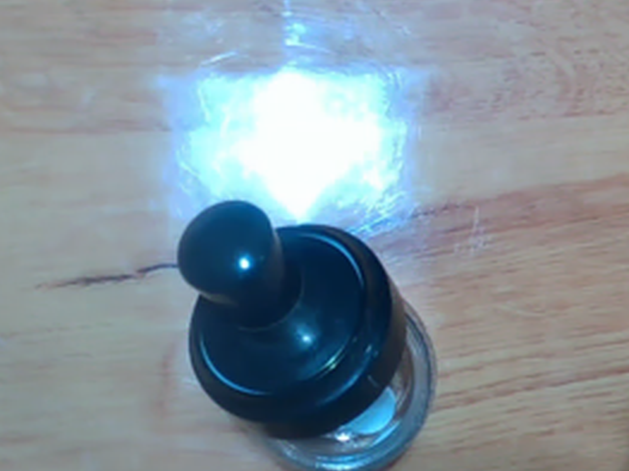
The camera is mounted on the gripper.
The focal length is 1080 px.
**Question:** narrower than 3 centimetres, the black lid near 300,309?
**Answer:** No

